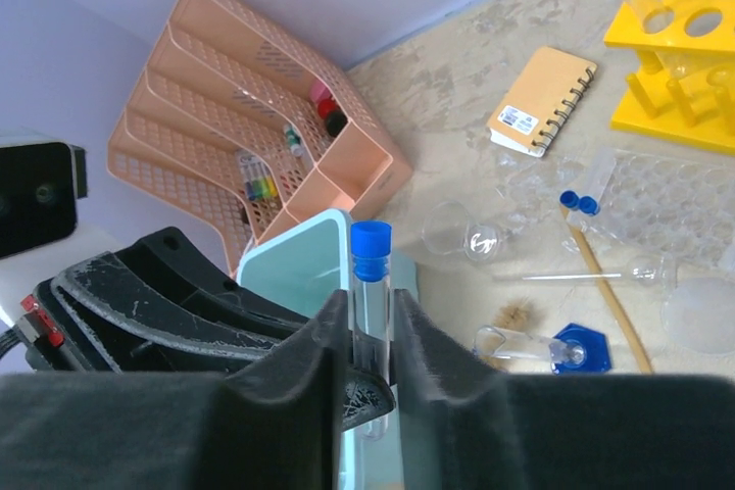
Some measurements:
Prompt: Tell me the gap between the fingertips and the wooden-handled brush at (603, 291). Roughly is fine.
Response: 32 centimetres.

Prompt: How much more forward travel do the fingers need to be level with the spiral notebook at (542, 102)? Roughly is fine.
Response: 34 centimetres.

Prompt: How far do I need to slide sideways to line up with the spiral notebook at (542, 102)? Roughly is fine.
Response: 18 centimetres right.

